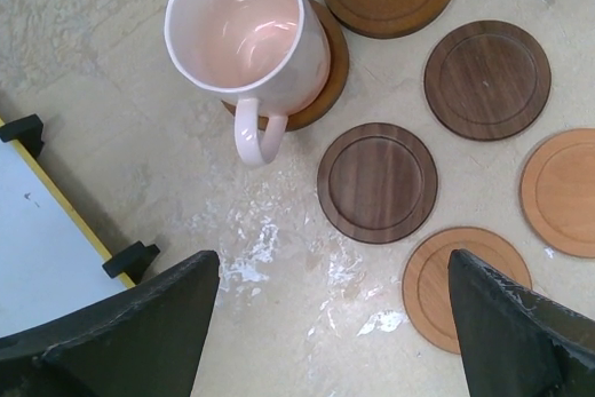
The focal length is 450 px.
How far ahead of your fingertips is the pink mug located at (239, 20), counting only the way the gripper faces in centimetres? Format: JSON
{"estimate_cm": 22.3}
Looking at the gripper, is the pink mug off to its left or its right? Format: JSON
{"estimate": "left"}
